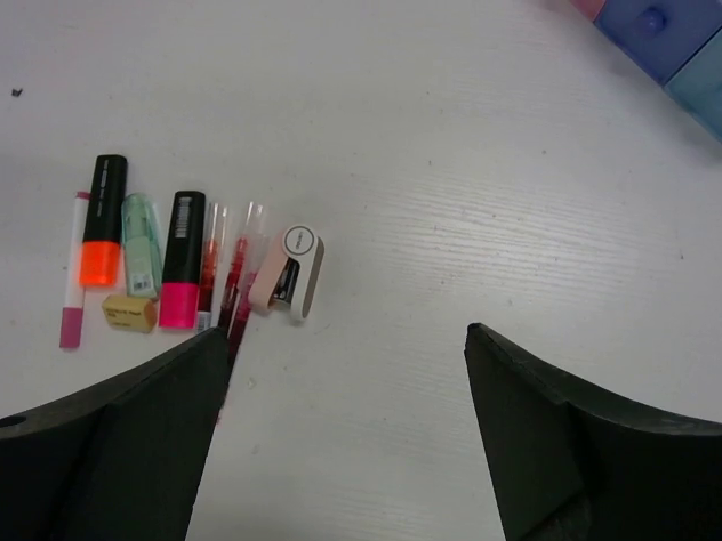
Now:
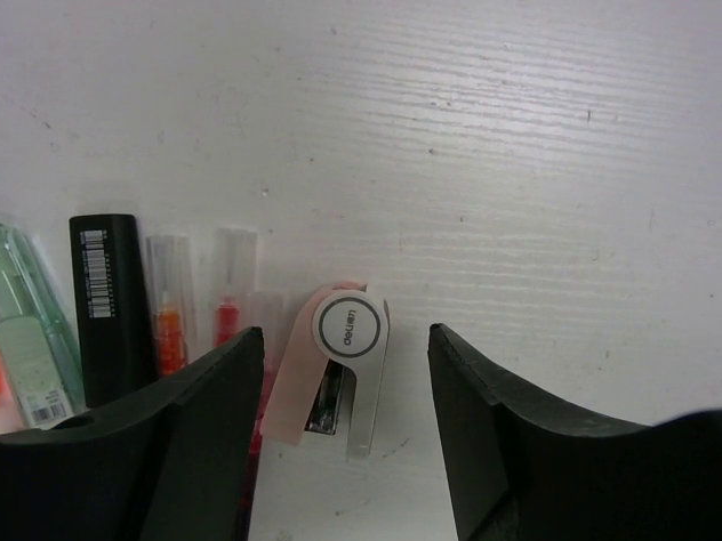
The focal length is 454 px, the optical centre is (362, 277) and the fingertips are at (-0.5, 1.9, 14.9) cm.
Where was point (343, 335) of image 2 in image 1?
[295, 244]
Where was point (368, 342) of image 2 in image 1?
[307, 247]
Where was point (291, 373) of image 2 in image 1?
[267, 267]
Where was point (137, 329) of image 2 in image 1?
[196, 245]
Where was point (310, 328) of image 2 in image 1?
[280, 241]
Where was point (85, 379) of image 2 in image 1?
[164, 269]
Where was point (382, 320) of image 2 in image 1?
[315, 236]
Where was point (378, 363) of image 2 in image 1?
[311, 258]
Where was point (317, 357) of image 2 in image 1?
[282, 257]
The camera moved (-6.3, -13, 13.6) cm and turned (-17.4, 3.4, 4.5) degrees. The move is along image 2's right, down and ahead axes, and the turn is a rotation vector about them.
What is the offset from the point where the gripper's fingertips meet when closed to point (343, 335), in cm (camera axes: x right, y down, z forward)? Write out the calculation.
Same point in image 1: (295, 244)
Lens distortion: small
Corrected for the turn = (295, 244) rotated by (17.4, -3.4, -4.5) degrees = (253, 104)
Disparity in y = 104 - 335 = -231 px
Pixels from centre = 104 - 277 = -173 px
Depth = (focal length * move down - pixels from centre * move ahead) / disparity = (454 * (-13) - (-173) * 13.6) / (-231) = (-5902 - (-2352.8)) / (-231) = -3549.2 / (-231) = 15.4 cm
Right of the camera = (x - centre x) * depth / focal length = (343 - 362) * 15.4 / 454 = -0.6 cm
Down from the camera = (y - centre y) * depth / focal length = (335 - 277) * 15.4 / 454 = 2.0 cm
From the fingertips = (right, down, depth) - fingertips = (-0.6, 2.0, 15.4) - (-0.5, 1.9, 14.9) = (-0.1, 0.1, 0.5) cm
Between the fingers? yes
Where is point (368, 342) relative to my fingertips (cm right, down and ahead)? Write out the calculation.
Same point in image 1: (307, 247)
Lens distortion: small
Corrected for the turn = (307, 247) rotated by (17.4, -3.4, -4.5) degrees = (266, 106)
Disparity in y = 106 - 342 = -236 px
Pixels from centre = 106 - 277 = -171 px
Depth = (focal length * move down - pixels from centre * move ahead) / disparity = (454 * (-13) - (-171) * 13.6) / (-236) = (-5902 - (-2325.6)) / (-236) = -3576.4 / (-236) = 15.2 cm
Right of the camera = (x - centre x) * depth / focal length = (368 - 362) * 15.2 / 454 = 0.2 cm
Down from the camera = (y - centre y) * depth / focal length = (342 - 277) * 15.2 / 454 = 2.2 cm
From the fingertips = (right, down, depth) - fingertips = (0.2, 2.2, 15.2) - (-0.5, 1.9, 14.9) = (0.7, 0.3, 0.3) cm
Between the fingers? yes
